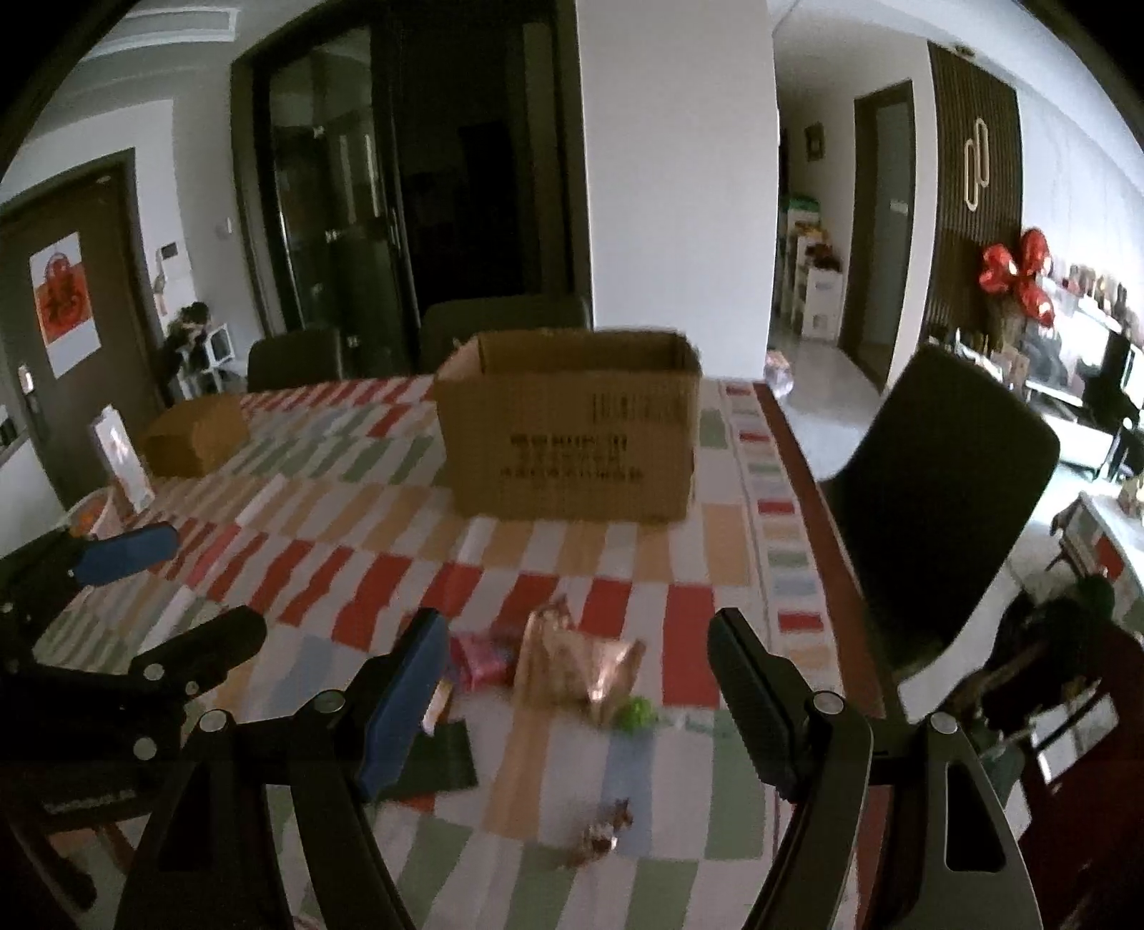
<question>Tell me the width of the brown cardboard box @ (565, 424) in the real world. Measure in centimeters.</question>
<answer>22.6 centimeters</answer>
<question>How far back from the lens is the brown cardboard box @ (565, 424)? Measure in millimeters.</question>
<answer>374 millimeters</answer>
